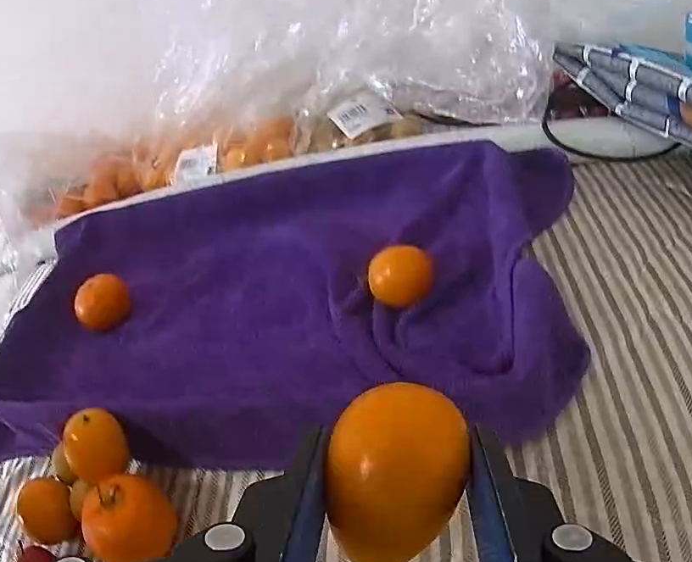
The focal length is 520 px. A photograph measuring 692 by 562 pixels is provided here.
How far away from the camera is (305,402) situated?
0.195m

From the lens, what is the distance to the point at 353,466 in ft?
0.320

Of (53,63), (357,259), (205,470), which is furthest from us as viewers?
(53,63)

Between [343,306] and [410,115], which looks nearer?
[343,306]

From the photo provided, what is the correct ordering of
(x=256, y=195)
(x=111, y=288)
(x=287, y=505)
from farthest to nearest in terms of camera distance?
(x=256, y=195), (x=111, y=288), (x=287, y=505)

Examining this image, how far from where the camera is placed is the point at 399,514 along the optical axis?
0.095 metres

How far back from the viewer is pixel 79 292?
325 mm

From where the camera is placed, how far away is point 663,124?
0.955ft

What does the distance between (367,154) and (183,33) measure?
268mm

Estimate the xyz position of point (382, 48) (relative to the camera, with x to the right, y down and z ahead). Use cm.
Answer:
(2.6, -19.3, 40.4)

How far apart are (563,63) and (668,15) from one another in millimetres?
196

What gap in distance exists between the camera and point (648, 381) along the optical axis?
19.8cm

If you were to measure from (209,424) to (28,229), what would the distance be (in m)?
0.340

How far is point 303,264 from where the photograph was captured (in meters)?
0.317

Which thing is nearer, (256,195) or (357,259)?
(357,259)

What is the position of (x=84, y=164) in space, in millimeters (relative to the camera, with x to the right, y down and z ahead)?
(-277, -124, 492)

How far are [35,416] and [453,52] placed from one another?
374mm

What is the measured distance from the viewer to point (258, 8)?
446 mm

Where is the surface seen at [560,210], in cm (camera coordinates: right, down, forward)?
(13.2, -4.5, 30.4)

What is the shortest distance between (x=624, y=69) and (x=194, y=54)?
38.6 centimetres

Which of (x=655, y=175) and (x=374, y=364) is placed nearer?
(x=374, y=364)

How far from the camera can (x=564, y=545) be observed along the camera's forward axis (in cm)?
6.8
